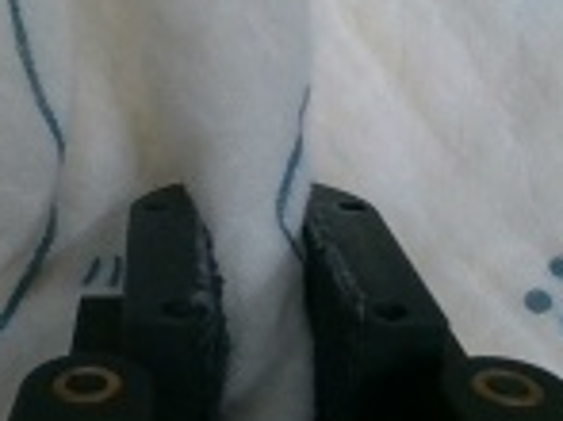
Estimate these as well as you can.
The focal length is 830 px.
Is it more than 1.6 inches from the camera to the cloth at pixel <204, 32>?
Yes.
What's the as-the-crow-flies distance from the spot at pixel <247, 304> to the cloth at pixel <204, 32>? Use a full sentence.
As the crow flies, the spot at pixel <247, 304> to the cloth at pixel <204, 32> is 3.1 centimetres.
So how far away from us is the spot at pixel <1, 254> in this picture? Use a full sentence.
The spot at pixel <1, 254> has a depth from the camera of 9.3 centimetres.
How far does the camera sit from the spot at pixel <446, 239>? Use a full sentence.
Measured from the camera, the spot at pixel <446, 239> is 10.6 centimetres away.
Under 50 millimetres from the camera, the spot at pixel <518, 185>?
No.
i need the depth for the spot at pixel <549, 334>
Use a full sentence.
Looking through the camera, the spot at pixel <549, 334> is about 10.3 centimetres away.
